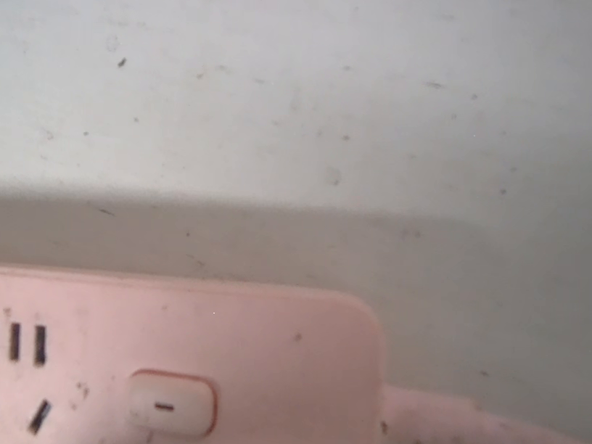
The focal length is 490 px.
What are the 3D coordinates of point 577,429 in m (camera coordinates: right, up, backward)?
(0.054, -0.039, -0.108)

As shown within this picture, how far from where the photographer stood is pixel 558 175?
0.111m

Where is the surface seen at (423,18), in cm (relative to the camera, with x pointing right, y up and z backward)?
(2.4, 3.9, -11.4)

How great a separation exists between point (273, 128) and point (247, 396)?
5.7 cm

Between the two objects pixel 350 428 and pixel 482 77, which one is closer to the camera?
pixel 350 428

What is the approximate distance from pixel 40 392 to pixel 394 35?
0.102m

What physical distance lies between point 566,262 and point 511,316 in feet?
0.045

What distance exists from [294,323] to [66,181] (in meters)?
0.073

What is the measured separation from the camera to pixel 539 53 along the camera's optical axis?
0.366 ft

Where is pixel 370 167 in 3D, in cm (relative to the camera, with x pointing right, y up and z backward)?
(1.5, 1.1, -11.3)

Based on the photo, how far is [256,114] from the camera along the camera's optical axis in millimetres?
116

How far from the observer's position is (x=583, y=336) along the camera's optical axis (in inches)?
4.29

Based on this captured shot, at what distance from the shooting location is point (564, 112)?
0.364ft

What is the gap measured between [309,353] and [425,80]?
0.198 ft

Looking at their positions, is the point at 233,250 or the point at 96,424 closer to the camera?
the point at 96,424

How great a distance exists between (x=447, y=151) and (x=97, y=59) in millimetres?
84

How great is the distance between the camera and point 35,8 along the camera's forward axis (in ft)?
0.400

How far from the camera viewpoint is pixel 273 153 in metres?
0.115

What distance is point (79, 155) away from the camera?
119 mm

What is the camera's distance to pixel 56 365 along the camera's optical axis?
9.1 cm
